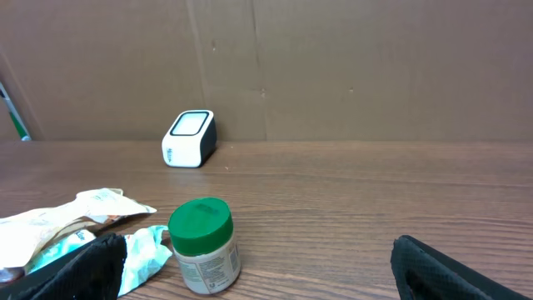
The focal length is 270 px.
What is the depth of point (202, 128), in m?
0.571
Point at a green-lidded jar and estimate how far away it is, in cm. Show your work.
Location: (201, 223)
Edge pixels: (174, 252), (235, 240)
Size in pixels = √((235 - 174)² + (252 - 240)²) = 62 px
Physical size ≈ 6.2 cm
Depth = focal length · physical size / size in pixels = 270 · 6.2 / 62 = 27.0 cm
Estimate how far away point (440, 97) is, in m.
0.529
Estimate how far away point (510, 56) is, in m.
0.474
